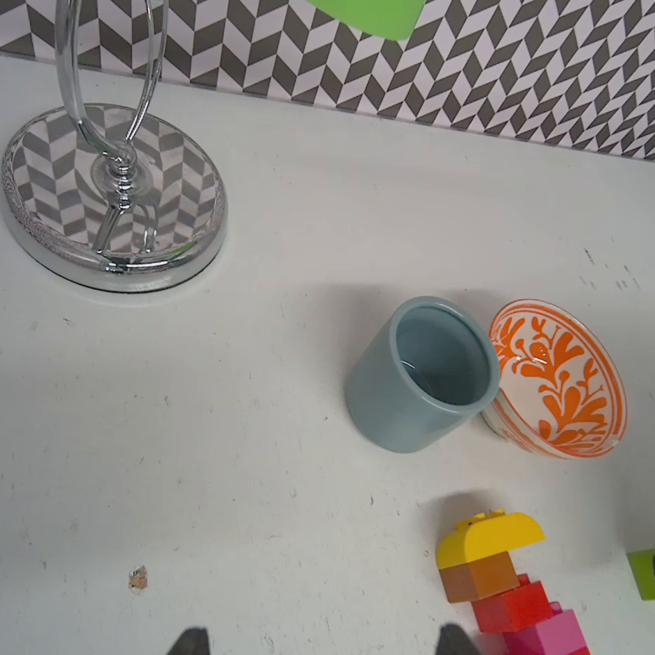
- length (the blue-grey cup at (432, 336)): 9.8 centimeters.
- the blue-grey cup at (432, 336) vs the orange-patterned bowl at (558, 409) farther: The orange-patterned bowl.
